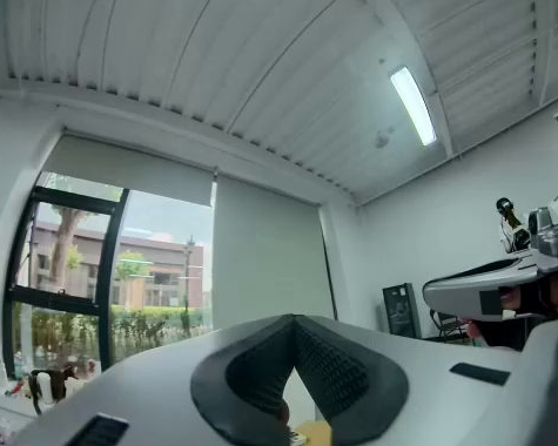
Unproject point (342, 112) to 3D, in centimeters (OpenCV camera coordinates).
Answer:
(67.3, -121.5, 168.0)

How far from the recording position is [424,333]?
189.8 centimetres

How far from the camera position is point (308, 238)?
2455 mm

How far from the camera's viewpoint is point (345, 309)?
2.129 m

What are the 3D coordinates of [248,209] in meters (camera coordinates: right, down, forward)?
(-0.349, -0.154, 2.011)

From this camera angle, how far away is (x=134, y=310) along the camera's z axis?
43.62 inches

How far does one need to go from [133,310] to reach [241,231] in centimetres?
121.3

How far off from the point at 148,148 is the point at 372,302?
141.27 inches

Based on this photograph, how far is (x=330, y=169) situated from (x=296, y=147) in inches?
28.44

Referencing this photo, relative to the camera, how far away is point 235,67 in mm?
1232

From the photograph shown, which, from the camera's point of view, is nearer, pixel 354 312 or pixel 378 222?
pixel 354 312

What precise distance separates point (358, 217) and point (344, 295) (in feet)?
5.381

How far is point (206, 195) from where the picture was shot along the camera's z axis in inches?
69.78

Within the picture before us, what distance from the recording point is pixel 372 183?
2958 mm

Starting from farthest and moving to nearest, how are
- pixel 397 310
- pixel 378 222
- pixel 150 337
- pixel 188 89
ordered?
pixel 378 222 → pixel 397 310 → pixel 188 89 → pixel 150 337

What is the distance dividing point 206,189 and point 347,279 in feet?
6.868

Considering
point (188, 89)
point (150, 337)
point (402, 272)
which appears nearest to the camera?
point (150, 337)

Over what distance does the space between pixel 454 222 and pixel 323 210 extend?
2.062 m

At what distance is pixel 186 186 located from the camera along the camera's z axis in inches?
65.80

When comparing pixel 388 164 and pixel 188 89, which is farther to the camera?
pixel 388 164

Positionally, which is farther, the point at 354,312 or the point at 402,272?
the point at 402,272

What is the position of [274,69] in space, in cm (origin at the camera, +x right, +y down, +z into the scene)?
(-6.0, -134.0, 127.6)

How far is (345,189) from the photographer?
3.104 meters
